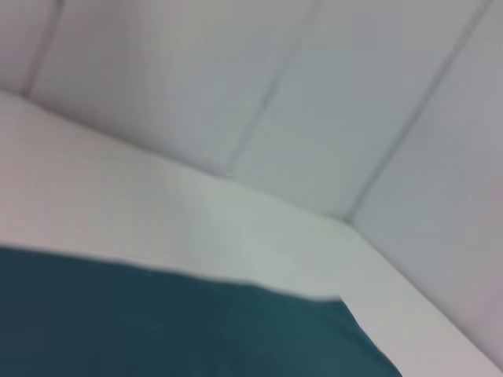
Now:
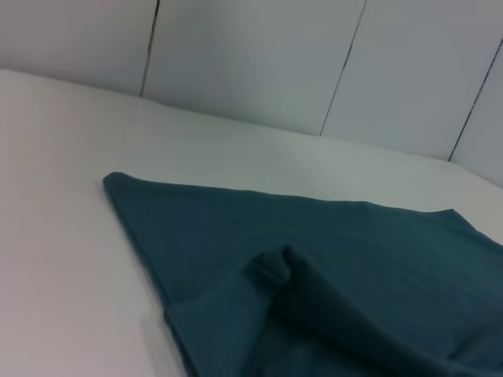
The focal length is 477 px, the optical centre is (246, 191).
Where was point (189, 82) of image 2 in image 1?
[89, 92]
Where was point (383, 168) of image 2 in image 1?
[282, 230]
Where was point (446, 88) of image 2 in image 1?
[358, 155]
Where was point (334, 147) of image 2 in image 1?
[237, 195]
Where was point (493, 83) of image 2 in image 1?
[402, 160]
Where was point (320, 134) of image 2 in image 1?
[226, 175]
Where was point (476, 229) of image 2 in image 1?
[359, 325]
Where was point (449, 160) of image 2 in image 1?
[347, 222]
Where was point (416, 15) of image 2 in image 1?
[345, 78]
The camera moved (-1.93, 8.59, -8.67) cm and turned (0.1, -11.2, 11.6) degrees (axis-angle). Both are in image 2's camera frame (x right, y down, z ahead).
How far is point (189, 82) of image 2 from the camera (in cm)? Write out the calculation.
Same point in image 1: (89, 92)
Lens distortion: small
Without the rotation = (89, 92) rotated by (-0.1, 11.2, -11.6) degrees = (171, 120)
Disparity in y = 120 - 82 = 38 px
Pixels from centre = 120 - 191 = -71 px
Depth = (focal length * move down - pixels from centre * move ahead) / disparity = (477 * 8.59 - (-71) * (-8.67)) / 38 = (4097.43 - 615.57) / 38 = 3481.86 / 38 = 91.6 cm
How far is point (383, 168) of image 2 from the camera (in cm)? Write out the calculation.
Same point in image 1: (282, 230)
Lens distortion: small
Without the rotation = (282, 230) rotated by (-0.1, 11.2, -11.6) degrees = (385, 214)
Disparity in y = 214 - 168 = 46 px
Pixels from centre = 214 - 191 = 23 px
Depth = (focal length * move down - pixels from centre * move ahead) / disparity = (477 * 8.59 - 23 * (-8.67)) / 46 = (4097.43 - (-199.41)) / 46 = 4296.84 / 46 = 93.4 cm
